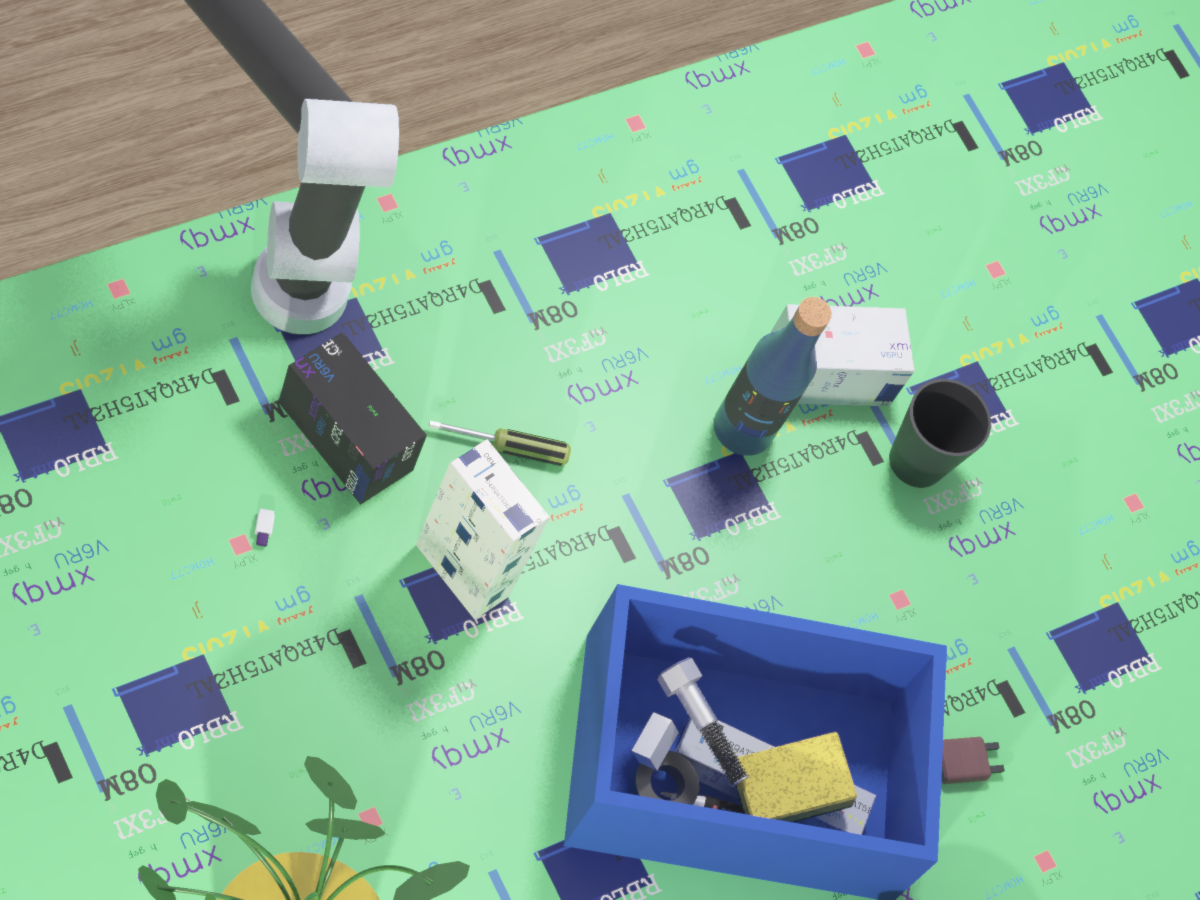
Looking through the camera, the point at x=286, y=180 is about 3.4 metres away.
The cup seen at x=939, y=432 lies at roughly 2.6 metres from the camera.
Relative to the camera, the point at x=368, y=127 sits at a depth of 2.3 metres.
A straight line from the block seen at x=655, y=741 to the box seen at x=351, y=418 would be 0.4 metres long.
The camera sees the block seen at x=655, y=741 at a depth of 2.4 metres.
From the viewpoint of this photo, the box seen at x=351, y=418 is 2.4 metres away.
The straight-line distance between the cup seen at x=939, y=432 and the plug seen at x=967, y=760 is 0.3 metres.
